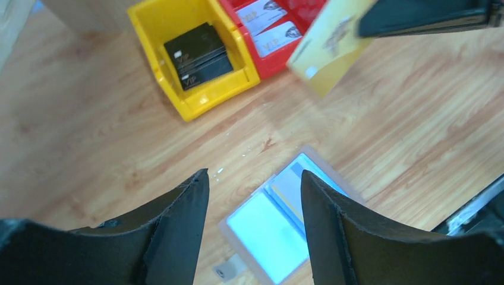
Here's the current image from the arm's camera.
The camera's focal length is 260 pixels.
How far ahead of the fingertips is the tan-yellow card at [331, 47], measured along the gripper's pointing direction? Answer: 12.3 cm
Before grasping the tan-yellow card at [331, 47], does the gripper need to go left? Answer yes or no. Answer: no
